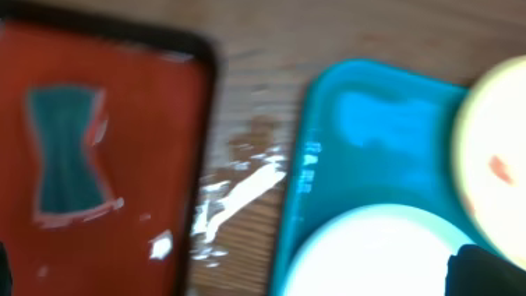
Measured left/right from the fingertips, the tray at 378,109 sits 126 millimetres right.
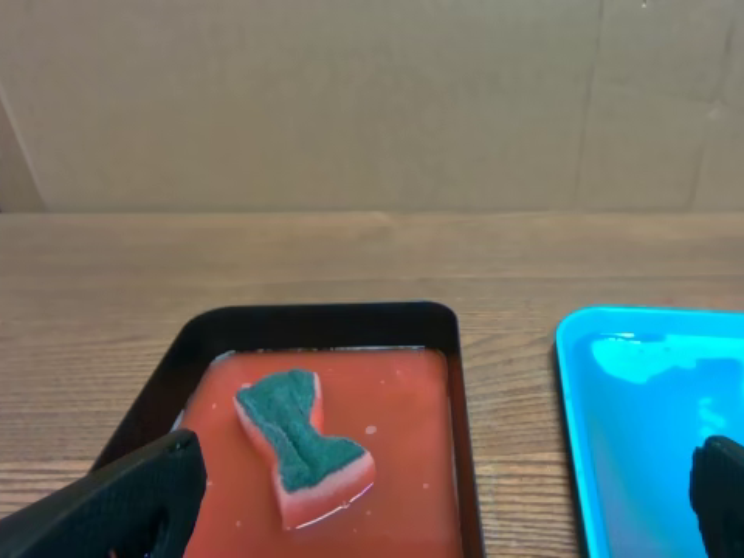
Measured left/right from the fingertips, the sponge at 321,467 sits 64 millimetres left.
